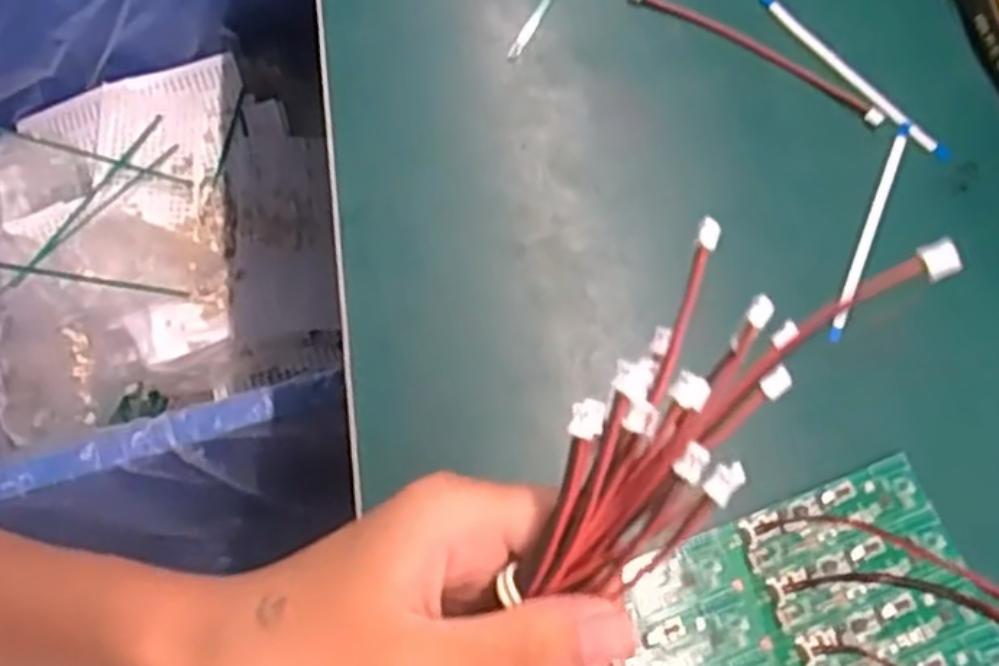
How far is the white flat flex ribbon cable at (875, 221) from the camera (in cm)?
41.9
